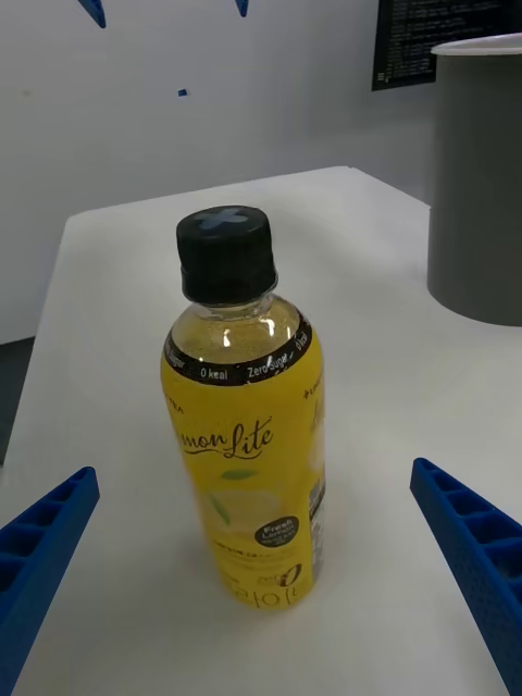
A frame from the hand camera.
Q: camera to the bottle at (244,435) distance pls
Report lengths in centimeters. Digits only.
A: 15
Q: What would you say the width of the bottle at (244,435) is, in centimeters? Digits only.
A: 6
